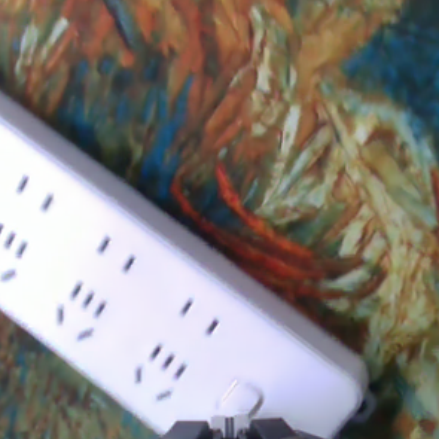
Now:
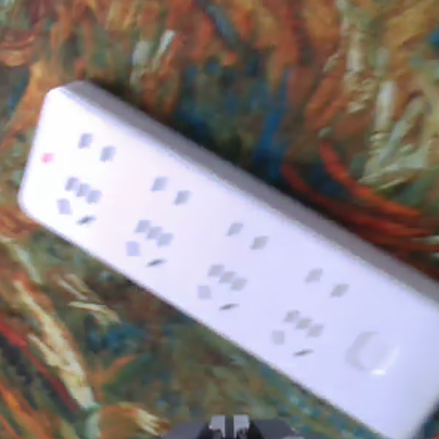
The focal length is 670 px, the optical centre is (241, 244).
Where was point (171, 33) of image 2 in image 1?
[66, 22]
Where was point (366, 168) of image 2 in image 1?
[263, 199]
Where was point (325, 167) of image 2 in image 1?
[218, 192]
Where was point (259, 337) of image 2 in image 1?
[122, 376]
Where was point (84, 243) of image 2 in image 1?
out of view
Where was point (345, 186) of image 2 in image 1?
[238, 216]
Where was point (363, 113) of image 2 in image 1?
[267, 138]
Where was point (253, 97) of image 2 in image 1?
[148, 104]
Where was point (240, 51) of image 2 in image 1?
[140, 52]
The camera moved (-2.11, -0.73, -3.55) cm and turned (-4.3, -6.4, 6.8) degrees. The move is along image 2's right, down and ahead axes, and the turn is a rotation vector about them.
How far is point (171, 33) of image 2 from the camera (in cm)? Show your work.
Match in image 1: (66, 22)
Lens distortion: small
With the camera's turn undone = (66, 22) rotated by (4.3, 6.4, -6.8) degrees = (112, -11)
Parallax in x = 112 − 171 = -59 px
Pixels from centre = 112 − 241 = -129 px
Depth = (focal length × move right − pixels from centre × move ahead) ÷ parallax = (670 × (-2.11) − (-129) × (-3.55)) ÷ (-59) = (-1413.7 − 457.95) ÷ (-59) = -1871.65 ÷ (-59) = 31.7 cm
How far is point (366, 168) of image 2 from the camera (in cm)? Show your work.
Match in image 1: (263, 199)
Lens distortion: small
With the camera's turn undone = (263, 199) rotated by (4.3, 6.4, -6.8) degrees = (330, 141)
Parallax in x = 330 − 366 = -36 px
Pixels from centre = 330 − 241 = 89 px
Depth = (focal length × move right − pixels from centre × move ahead) ÷ parallax = (670 × (-2.11) − 89 × (-3.55)) ÷ (-36) = (-1413.7 − (-315.95)) ÷ (-36) = -1097.75 ÷ (-36) = 30.5 cm
